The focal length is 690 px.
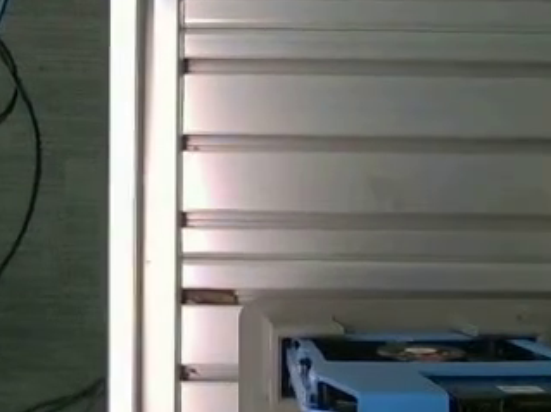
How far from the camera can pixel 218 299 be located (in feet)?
1.159

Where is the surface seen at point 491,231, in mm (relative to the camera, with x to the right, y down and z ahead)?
(111, 14, 359)

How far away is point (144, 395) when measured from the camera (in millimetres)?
347

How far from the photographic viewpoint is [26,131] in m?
1.158

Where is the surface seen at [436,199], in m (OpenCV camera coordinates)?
(0.082, -0.003, 0.358)

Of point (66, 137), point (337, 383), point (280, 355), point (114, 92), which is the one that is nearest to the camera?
point (337, 383)

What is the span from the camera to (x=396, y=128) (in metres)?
0.359

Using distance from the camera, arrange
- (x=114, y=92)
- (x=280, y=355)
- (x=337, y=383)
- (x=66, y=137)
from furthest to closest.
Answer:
(x=66, y=137), (x=114, y=92), (x=280, y=355), (x=337, y=383)

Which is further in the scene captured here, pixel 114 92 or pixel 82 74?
pixel 82 74

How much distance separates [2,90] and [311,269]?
3.182ft

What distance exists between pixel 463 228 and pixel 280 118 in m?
0.110

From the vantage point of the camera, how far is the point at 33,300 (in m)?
1.144

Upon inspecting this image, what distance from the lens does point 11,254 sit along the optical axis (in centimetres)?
114.6

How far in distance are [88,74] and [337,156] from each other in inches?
35.58

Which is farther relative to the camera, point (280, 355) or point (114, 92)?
point (114, 92)

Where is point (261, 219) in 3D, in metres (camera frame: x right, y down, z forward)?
(-0.007, 0.007, 0.354)

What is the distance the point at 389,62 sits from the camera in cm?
36.1

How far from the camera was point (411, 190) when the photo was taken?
358mm

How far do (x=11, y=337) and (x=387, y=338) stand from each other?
3.200ft

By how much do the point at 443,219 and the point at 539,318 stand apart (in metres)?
0.070

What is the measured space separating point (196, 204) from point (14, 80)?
930 mm

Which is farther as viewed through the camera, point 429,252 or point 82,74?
point 82,74

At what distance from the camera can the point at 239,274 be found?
352 mm
